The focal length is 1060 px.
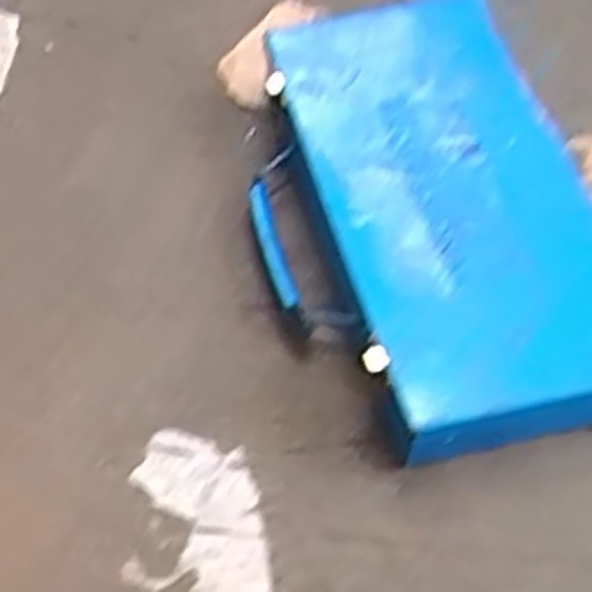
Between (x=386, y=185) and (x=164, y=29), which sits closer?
(x=386, y=185)

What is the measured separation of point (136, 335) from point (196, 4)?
0.868 feet

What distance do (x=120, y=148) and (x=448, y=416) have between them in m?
0.302

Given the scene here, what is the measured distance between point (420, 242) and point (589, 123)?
0.204 meters

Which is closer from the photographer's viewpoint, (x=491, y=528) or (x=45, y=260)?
(x=491, y=528)

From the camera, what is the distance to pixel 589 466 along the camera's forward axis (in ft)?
1.913

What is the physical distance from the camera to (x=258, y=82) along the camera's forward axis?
72.5cm

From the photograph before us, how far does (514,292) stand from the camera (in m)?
0.582

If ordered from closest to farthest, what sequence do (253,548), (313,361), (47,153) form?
(253,548)
(313,361)
(47,153)

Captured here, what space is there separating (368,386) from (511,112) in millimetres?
198

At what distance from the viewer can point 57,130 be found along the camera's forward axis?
0.714m

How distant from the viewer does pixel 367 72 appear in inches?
26.35

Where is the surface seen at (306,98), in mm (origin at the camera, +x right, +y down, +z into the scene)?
(6, -123, 665)

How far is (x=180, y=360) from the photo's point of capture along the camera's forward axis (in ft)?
2.030

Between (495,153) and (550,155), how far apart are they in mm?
35

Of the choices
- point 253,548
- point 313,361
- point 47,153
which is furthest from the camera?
point 47,153

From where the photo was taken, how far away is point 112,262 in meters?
0.664

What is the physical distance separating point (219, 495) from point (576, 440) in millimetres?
197

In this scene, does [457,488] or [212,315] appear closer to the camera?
[457,488]

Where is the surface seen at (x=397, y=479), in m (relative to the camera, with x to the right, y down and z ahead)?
(0.054, 0.099, 0.577)

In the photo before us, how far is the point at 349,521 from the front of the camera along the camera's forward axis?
56.3 centimetres

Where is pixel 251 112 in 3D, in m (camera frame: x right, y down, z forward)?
(-0.031, -0.125, 0.720)

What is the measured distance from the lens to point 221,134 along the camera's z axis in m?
0.722
